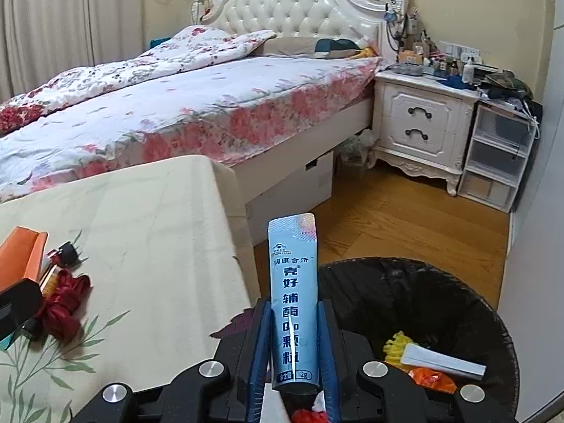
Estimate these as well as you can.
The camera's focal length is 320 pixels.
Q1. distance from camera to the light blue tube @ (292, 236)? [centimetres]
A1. The distance between the lens and the light blue tube @ (292, 236) is 14.6 cm.

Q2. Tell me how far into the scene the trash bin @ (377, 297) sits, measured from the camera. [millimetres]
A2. The trash bin @ (377, 297) lies at roughly 345 mm from the camera.

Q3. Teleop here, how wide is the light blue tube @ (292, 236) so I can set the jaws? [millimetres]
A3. The width of the light blue tube @ (292, 236) is 17 mm.

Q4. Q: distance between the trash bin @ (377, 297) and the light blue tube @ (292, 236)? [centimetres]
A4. The vector from the trash bin @ (377, 297) to the light blue tube @ (292, 236) has a length of 23.2 cm.

